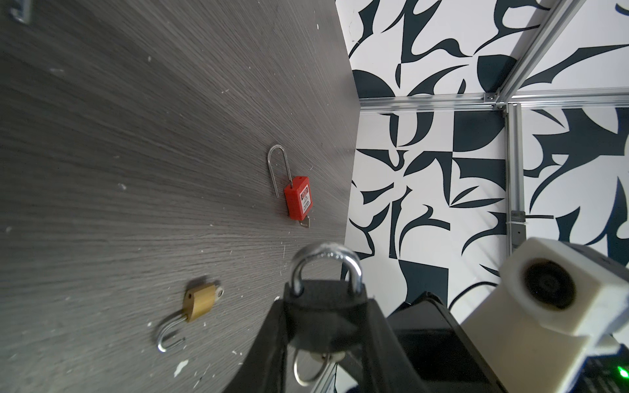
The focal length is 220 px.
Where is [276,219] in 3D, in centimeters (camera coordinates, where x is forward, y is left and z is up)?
(27.8, 5.8, -3.8)

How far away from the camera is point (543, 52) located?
1.571 feet

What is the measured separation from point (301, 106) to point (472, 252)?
59.5cm

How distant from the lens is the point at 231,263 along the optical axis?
0.207m

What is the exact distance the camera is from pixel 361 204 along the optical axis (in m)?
0.734

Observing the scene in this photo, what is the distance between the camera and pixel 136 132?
0.125 meters

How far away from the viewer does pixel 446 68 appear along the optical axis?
60.7cm

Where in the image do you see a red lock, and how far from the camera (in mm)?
(297, 197), 286 mm

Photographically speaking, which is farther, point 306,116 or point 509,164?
point 509,164

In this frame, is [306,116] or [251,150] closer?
[251,150]

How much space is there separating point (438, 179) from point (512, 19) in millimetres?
377

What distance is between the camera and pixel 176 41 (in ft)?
0.467

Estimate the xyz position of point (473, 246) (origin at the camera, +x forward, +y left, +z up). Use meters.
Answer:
(0.608, -0.415, -0.153)

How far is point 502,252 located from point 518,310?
607 mm

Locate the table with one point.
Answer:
[136, 170]

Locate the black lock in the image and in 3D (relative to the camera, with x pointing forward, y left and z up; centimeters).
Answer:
(324,327), at (8.2, -0.1, -4.9)

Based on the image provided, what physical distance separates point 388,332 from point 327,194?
40.1 centimetres

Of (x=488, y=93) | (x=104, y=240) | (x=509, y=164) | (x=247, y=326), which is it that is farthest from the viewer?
(x=488, y=93)

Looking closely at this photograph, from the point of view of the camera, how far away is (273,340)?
69 mm

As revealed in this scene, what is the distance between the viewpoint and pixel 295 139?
1.017 ft
